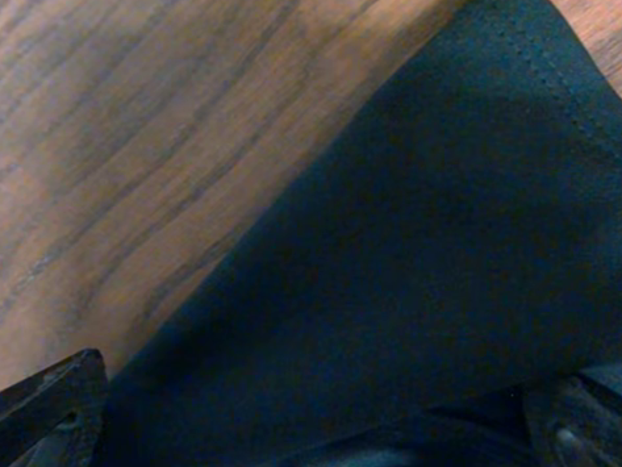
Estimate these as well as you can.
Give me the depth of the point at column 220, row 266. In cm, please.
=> 10.5cm
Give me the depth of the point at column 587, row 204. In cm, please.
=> 9.4cm
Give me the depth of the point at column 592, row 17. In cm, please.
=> 9.3cm
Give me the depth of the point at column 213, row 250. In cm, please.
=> 10.6cm
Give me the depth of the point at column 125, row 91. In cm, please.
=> 10.6cm
